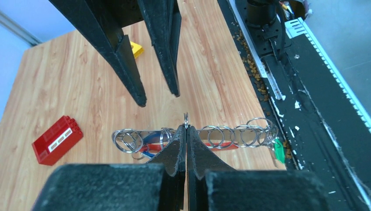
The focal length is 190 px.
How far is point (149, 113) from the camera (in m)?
0.424
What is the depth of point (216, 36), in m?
0.466
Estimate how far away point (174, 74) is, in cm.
14.0
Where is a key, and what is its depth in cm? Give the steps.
Position in the image: (279, 150)
Opposite edges: (276, 137), (281, 163)
Span in the image = √((281 - 276)² + (163 - 137)²) = 26 px
Real span ≈ 4.4 cm
Distance = focal length × real span / span in the image = 190 × 4.4 / 26 = 32.2 cm
